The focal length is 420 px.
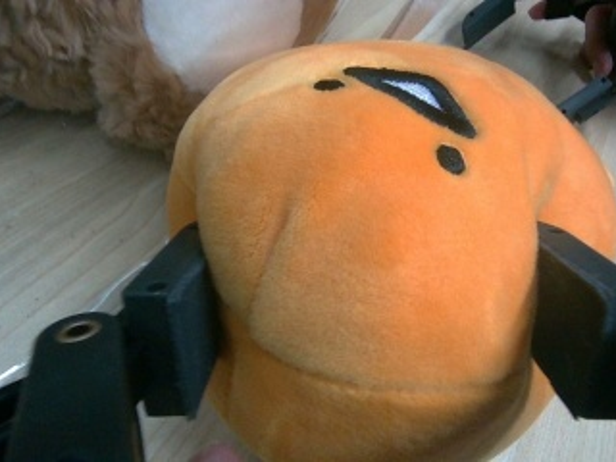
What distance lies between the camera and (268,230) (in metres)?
0.072

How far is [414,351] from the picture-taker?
2.54 inches

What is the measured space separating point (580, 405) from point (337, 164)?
5.9 centimetres

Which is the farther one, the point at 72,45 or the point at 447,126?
the point at 72,45

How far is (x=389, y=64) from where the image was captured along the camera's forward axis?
87 mm

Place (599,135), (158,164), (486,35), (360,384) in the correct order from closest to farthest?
(360,384) → (158,164) → (599,135) → (486,35)

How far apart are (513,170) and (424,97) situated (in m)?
0.022

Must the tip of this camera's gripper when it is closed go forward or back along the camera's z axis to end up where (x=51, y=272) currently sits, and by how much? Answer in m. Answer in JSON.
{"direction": "forward", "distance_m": 0.037}

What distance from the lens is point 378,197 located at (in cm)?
6.8

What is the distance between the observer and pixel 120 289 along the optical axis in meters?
0.151

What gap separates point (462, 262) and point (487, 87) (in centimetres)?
4.2

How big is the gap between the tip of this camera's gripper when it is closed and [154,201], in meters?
0.100

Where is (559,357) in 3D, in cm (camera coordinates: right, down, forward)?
(4.6, 2.3, 7.4)

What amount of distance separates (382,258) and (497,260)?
21 mm

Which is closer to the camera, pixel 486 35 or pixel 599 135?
pixel 599 135

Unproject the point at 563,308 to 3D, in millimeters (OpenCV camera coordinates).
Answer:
(46, 14, 73)

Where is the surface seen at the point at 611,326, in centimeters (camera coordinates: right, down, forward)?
(4.8, 1.5, 6.3)

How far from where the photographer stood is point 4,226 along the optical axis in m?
0.155

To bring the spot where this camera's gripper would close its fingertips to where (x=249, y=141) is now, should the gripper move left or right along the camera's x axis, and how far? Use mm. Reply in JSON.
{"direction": "left", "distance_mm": 27}

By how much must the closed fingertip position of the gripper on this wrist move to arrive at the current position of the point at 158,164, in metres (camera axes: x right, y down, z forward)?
(-0.079, -0.036, 0.069)

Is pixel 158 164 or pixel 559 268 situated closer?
pixel 559 268

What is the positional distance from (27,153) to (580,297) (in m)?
0.193

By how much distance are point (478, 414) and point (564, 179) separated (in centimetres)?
5.7

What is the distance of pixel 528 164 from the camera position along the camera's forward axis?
8.3cm

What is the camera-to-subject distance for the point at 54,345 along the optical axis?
6.4 centimetres

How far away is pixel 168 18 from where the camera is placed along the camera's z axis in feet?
0.396

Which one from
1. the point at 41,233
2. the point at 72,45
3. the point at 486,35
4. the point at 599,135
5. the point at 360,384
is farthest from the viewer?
the point at 486,35
